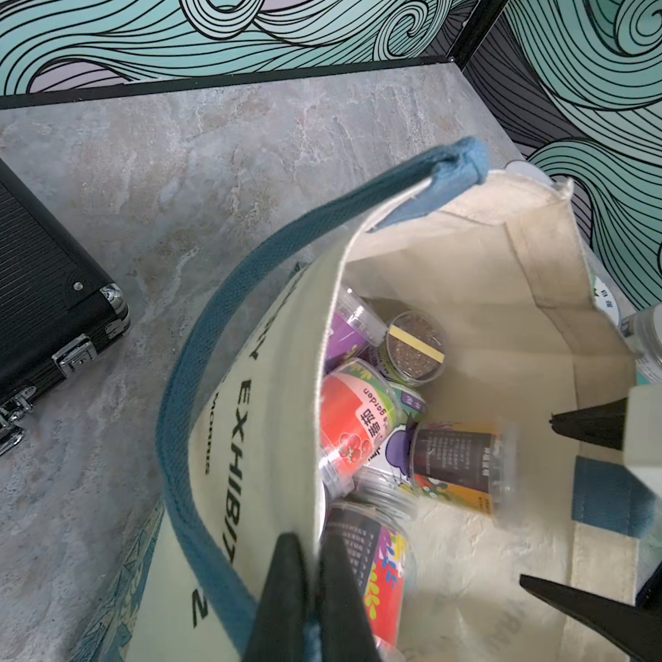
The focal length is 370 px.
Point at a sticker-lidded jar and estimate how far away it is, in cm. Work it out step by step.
Location: (462, 468)
Opposite edges: (410, 466), (515, 469)
Size in the image = √((515 - 410)² + (469 - 466)²) = 105 px
Actual size ≈ 7.0 cm
Depth = focal length · actual size / size in the image = 370 · 7.0 / 105 = 24.7 cm
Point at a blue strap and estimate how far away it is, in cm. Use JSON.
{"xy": [454, 164], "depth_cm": 13.5}
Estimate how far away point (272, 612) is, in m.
0.068
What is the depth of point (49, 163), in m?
0.369
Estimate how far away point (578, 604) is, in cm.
18.0
